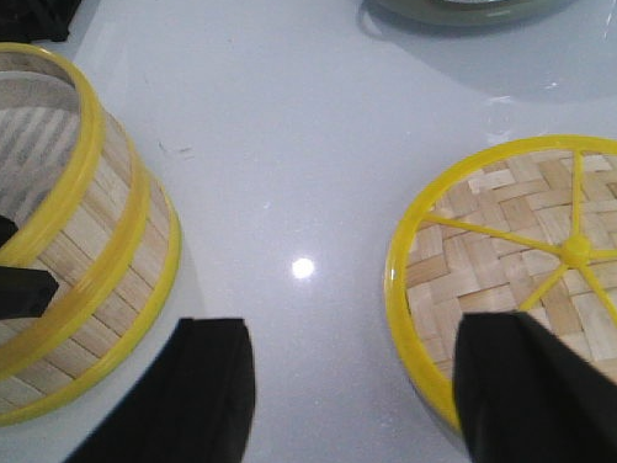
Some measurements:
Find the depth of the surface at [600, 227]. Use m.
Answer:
0.348
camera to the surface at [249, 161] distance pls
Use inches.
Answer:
19.1
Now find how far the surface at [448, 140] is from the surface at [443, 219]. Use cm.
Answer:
9.1
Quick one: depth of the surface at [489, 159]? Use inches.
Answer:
16.2
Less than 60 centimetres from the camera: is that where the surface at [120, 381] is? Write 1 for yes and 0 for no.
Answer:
1
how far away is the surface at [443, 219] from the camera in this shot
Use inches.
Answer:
15.4
